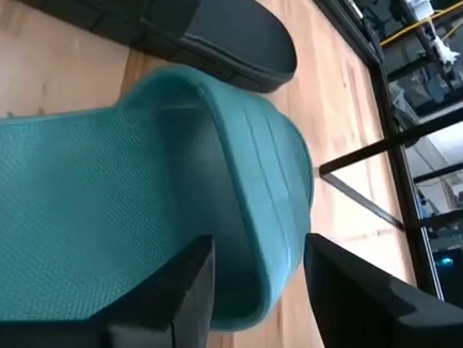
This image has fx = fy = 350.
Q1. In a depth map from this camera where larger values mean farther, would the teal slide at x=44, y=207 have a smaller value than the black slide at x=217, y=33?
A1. Yes.

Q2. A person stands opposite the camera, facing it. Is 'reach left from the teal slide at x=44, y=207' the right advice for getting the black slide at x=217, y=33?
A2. Yes.

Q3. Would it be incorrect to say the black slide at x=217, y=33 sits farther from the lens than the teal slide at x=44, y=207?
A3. No.

